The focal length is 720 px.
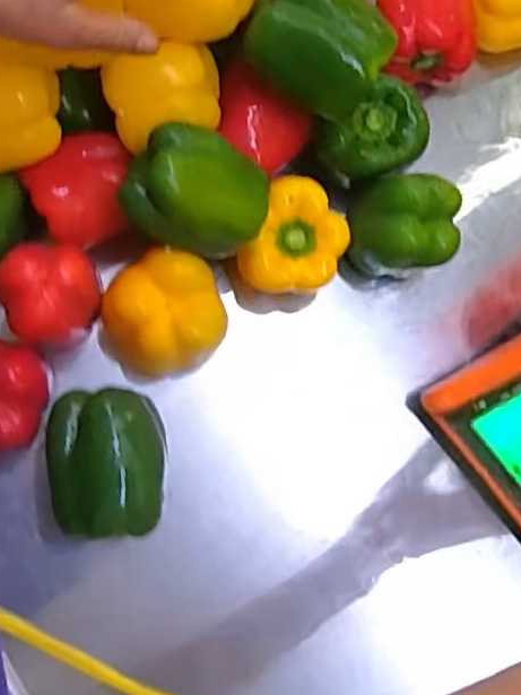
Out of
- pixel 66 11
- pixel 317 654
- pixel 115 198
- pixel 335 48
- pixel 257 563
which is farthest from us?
pixel 257 563

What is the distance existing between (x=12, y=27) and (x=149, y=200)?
5.28 inches

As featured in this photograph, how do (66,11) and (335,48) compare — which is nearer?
(66,11)

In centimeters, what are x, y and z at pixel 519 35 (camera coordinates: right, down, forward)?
(21.1, -26.0, 61.5)

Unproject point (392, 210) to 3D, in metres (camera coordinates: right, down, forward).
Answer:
(0.092, -0.098, 0.522)

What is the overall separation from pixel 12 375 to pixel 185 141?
0.20m

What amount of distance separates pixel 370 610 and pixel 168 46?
566mm

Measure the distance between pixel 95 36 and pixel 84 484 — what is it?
0.938 feet

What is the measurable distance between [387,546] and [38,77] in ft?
1.90

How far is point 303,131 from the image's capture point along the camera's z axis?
0.55 m

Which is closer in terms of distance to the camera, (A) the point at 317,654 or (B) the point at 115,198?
(B) the point at 115,198

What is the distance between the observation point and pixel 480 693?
0.37 metres

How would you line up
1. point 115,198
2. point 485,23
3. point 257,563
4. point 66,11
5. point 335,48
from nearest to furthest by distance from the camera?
point 66,11, point 335,48, point 115,198, point 485,23, point 257,563

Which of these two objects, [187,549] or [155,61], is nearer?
[155,61]

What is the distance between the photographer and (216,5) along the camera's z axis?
46.9cm

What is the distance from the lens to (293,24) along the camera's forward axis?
0.46 metres

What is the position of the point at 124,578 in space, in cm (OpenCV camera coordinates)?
(-17.9, 29.9, 93.1)

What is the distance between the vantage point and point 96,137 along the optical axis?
0.52 metres

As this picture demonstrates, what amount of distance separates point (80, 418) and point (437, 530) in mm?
440

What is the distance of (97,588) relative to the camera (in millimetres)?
921

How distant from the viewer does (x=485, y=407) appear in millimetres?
547

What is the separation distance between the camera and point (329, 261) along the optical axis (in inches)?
21.10

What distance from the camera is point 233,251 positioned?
0.52m
